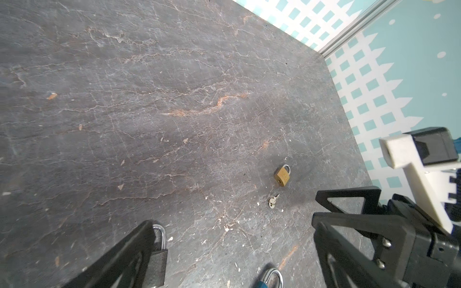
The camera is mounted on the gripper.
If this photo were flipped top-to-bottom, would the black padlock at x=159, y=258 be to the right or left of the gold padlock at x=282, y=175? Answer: Left.
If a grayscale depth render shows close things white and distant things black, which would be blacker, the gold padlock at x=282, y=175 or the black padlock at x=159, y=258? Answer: The gold padlock.
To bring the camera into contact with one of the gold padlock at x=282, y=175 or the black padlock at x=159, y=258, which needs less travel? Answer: The black padlock.
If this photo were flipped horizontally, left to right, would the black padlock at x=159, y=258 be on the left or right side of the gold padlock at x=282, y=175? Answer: Right.
